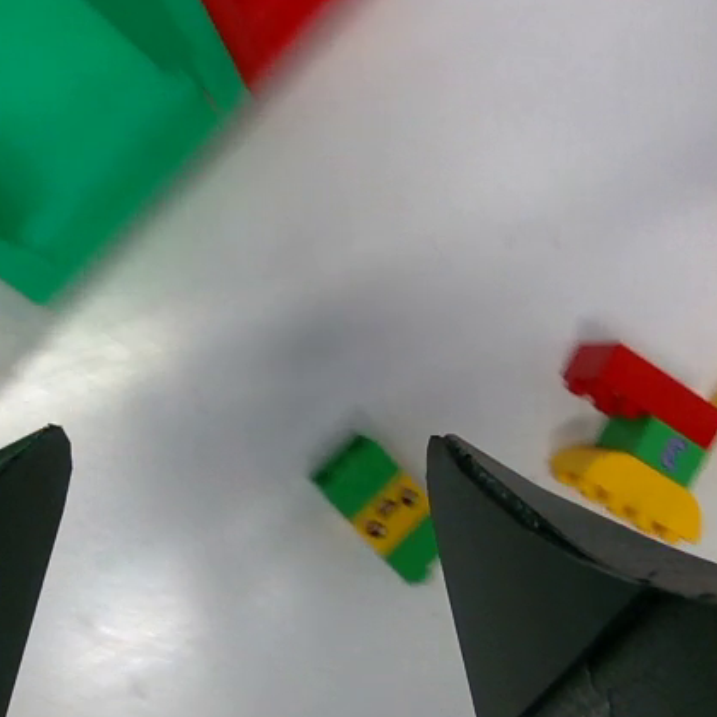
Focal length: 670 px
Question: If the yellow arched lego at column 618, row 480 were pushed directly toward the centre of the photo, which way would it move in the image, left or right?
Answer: left

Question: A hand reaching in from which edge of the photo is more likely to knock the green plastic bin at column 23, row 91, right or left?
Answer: left

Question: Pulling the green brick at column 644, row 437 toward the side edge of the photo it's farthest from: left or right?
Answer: left

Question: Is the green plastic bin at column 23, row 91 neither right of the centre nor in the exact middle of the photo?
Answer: yes

